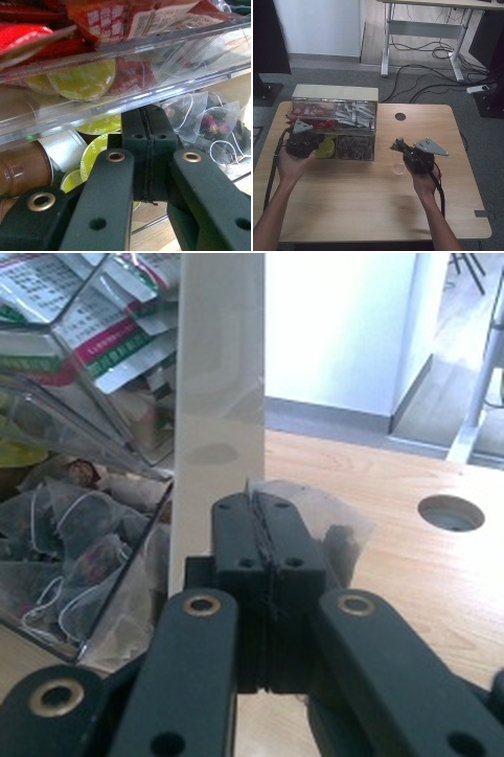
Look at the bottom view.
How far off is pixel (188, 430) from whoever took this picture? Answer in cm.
20.3

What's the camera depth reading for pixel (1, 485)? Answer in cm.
27.8

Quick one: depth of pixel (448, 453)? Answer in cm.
168.8

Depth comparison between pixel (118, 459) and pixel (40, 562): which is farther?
pixel (40, 562)

